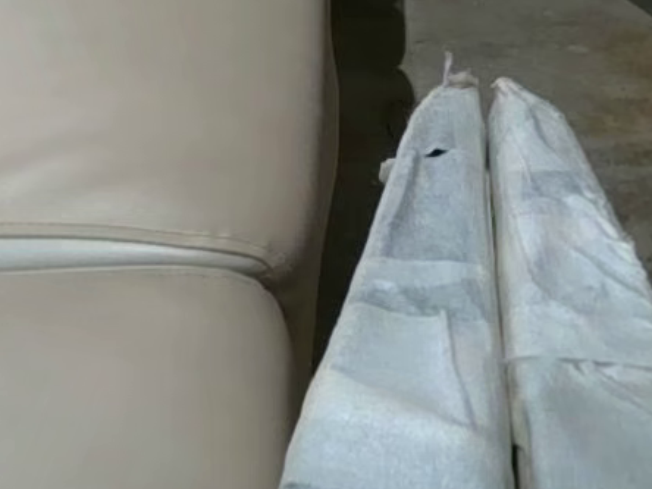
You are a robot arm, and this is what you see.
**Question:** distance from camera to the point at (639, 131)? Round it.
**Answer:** 118 cm

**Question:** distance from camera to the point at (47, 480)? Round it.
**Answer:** 37 cm

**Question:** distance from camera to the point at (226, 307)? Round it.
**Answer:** 43 cm

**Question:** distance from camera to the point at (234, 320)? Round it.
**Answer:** 43 cm

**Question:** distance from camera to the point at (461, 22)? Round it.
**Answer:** 135 cm

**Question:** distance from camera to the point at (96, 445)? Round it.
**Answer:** 38 cm

